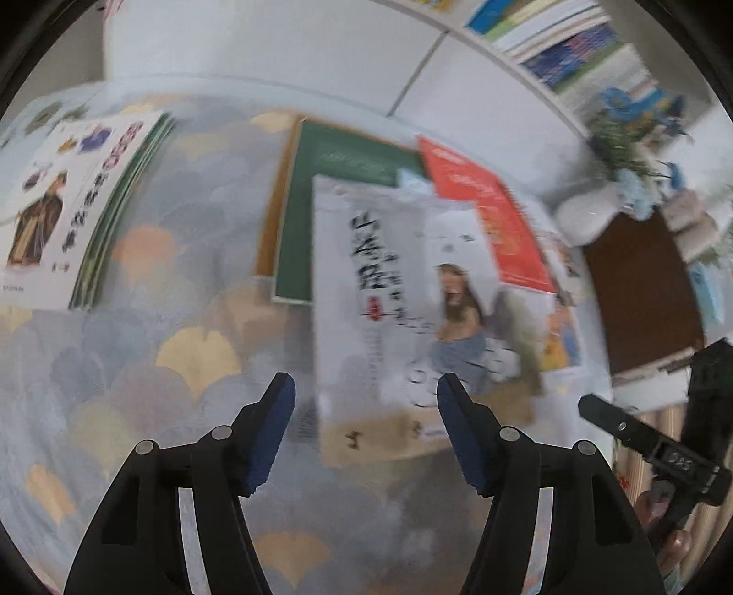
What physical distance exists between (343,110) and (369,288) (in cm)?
28.3

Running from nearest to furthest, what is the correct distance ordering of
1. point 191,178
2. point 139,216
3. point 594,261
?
point 139,216, point 191,178, point 594,261

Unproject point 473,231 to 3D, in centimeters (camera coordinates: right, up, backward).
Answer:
(10.9, 7.3, -25.6)

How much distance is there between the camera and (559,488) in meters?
0.055

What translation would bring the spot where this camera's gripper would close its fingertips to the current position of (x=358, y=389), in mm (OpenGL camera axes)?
(-2, -17, -37)

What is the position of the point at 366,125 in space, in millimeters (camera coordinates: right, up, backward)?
(5, 236, -317)

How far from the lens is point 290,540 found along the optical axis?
0.133m

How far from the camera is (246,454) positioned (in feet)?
0.214

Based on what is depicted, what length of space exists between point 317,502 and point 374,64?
471mm

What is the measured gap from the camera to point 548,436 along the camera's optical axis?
0.247 metres

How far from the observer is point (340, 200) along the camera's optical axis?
0.729ft

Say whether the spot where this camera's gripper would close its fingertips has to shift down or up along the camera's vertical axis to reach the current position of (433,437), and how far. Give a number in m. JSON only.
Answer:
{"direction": "down", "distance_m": 0.052}

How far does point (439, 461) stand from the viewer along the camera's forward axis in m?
0.192

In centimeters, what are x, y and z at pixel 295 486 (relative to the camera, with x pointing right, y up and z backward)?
(-4.2, -11.5, -15.0)

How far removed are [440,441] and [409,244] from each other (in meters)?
0.153

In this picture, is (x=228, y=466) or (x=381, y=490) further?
(x=381, y=490)

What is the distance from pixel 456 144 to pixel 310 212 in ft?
1.098

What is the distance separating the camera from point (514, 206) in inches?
13.77

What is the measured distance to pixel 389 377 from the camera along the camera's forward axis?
176 mm

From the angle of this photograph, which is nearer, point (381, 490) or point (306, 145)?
point (381, 490)

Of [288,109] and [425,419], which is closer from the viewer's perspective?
[425,419]

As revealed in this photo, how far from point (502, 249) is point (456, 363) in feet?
0.537

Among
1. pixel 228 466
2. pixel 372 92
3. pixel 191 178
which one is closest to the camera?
pixel 228 466

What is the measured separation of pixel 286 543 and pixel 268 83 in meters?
0.504

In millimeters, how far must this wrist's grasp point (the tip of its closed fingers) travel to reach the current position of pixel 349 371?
41

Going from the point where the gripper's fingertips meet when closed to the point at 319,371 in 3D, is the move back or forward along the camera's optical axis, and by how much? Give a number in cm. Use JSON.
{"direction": "forward", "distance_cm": 3.4}

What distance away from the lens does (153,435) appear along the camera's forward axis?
124mm
